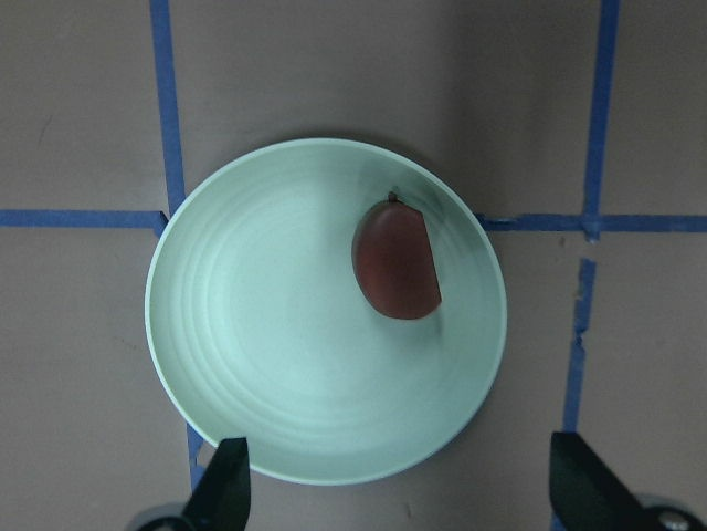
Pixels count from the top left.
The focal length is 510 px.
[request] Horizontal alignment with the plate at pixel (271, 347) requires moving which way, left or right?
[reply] left
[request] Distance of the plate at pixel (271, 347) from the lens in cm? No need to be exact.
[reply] 31
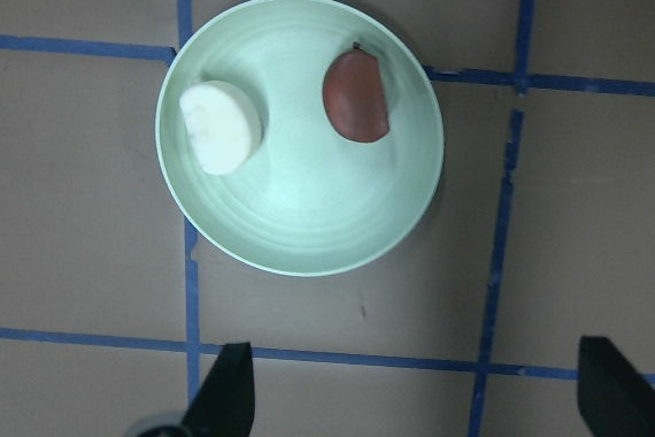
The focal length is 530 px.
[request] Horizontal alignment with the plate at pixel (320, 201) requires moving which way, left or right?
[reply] left
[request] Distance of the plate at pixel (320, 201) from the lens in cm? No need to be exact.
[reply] 41
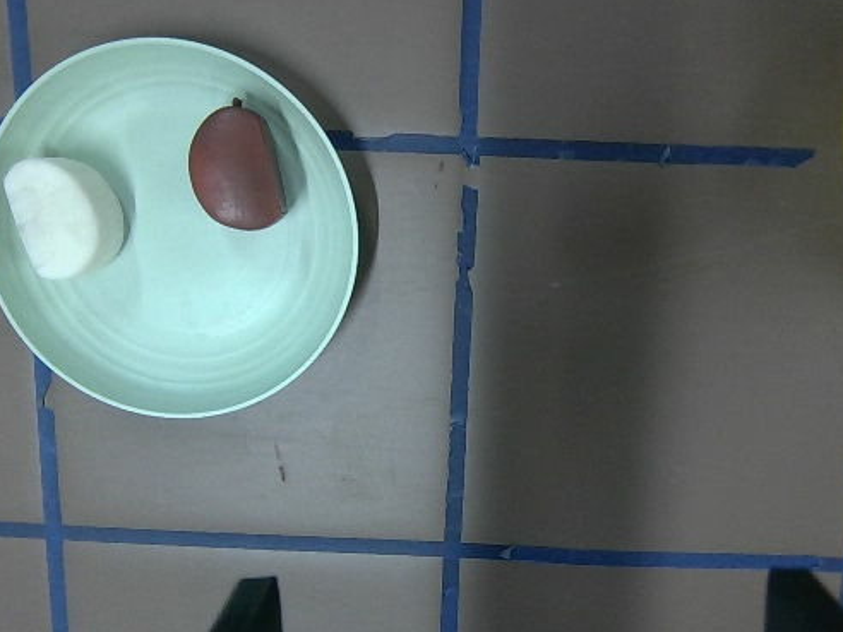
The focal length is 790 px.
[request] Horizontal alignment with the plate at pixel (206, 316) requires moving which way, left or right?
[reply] left
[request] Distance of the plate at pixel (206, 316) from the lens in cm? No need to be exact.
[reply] 45
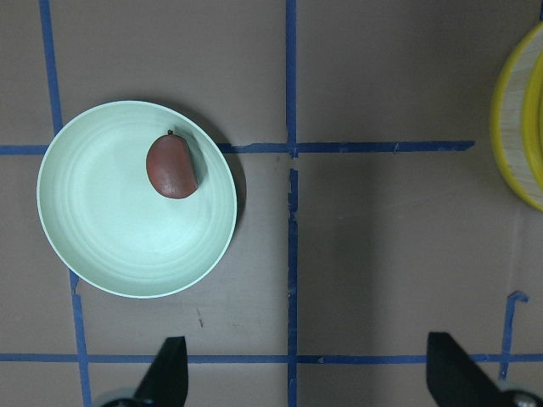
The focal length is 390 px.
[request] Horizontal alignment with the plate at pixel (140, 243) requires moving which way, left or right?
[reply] left
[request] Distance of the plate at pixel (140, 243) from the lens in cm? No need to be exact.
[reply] 42
